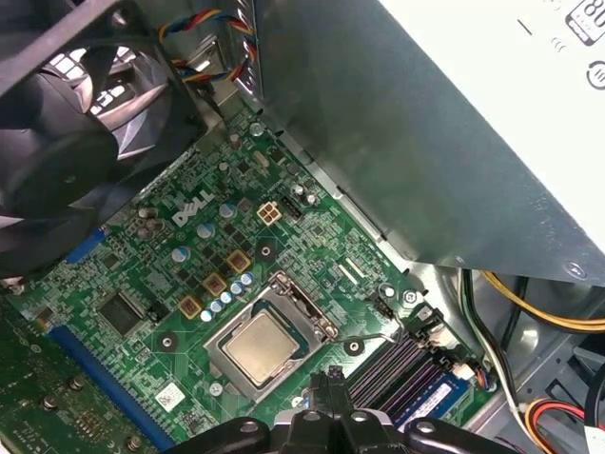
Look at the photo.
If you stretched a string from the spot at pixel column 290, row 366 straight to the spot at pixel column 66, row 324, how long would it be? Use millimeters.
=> roughly 128 millimeters
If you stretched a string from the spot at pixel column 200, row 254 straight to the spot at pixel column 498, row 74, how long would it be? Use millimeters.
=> roughly 174 millimeters
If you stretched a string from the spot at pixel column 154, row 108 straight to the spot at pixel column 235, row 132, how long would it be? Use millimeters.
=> roughly 76 millimeters
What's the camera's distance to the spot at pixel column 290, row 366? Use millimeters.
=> roughly 210 millimeters
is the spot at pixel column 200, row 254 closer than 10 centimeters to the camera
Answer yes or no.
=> no
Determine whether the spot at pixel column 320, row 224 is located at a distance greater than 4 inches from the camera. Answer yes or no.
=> yes
